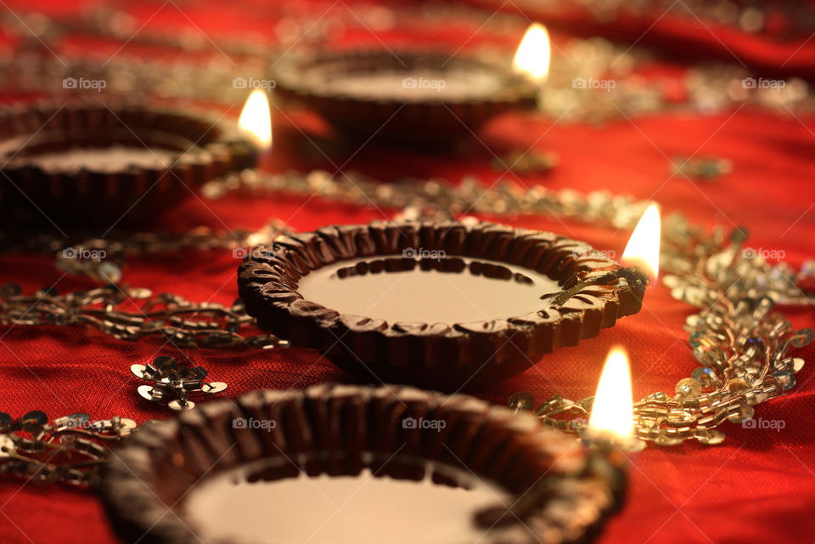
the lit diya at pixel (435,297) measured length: 7.1 centimetres
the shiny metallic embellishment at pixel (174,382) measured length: 1.8 centimetres
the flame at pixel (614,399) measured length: 1.5 centimetres
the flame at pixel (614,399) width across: 0.6 centimetres
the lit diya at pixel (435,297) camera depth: 25.9 centimetres
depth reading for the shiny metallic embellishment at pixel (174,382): 26.0 centimetres
